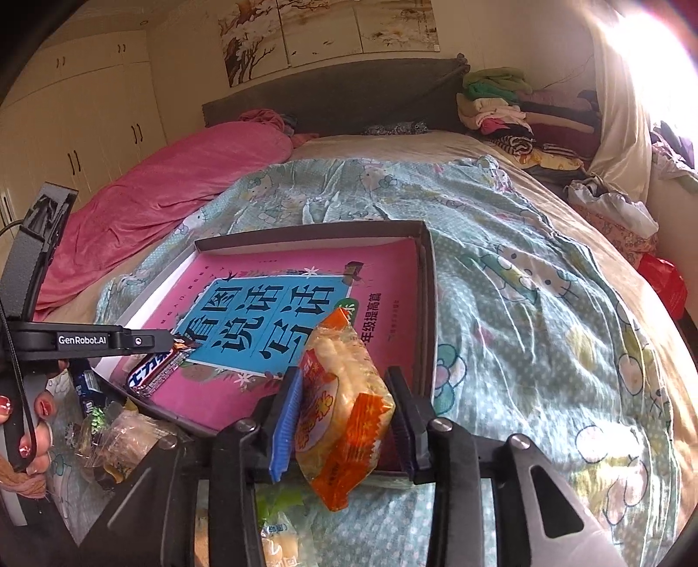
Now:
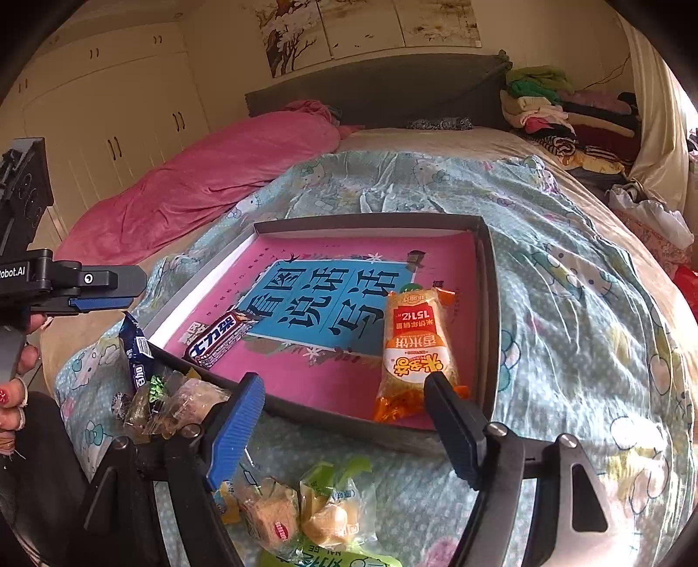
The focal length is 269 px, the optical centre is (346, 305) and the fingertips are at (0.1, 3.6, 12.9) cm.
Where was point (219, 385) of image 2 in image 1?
[153, 416]
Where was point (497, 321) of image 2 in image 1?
[436, 333]
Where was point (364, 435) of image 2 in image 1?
[296, 466]
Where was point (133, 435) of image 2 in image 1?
[81, 466]
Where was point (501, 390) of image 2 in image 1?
[444, 412]
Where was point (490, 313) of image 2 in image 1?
[428, 326]
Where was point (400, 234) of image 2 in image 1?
[339, 245]
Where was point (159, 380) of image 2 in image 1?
[101, 411]
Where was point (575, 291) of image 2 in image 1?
[529, 294]
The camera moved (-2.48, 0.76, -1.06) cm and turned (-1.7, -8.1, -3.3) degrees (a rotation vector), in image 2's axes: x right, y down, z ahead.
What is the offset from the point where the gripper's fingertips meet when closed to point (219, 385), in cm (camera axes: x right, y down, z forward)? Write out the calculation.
Match in image 1: (153, 416)
Lens distortion: too large to triangulate
Depth: about 15.3 cm
Right of the camera: about -8.1 cm
Down from the camera: about 5.1 cm
Offset = (right, down, depth) - fingertips = (-8.1, 5.1, 15.3) - (0.1, 3.6, 12.9) = (-8.2, 1.5, 2.4) cm
Between the fingers? no
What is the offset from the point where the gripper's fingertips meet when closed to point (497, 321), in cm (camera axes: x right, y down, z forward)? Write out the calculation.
Match in image 1: (436, 333)
Lens distortion: too large to triangulate
Depth: about 14.0 cm
Right of the camera: about 8.9 cm
Down from the camera: about 0.9 cm
Offset = (right, down, depth) - fingertips = (8.9, 0.9, 14.0) - (0.1, 3.6, 12.9) = (8.8, -2.7, 1.1) cm
Between the fingers? no
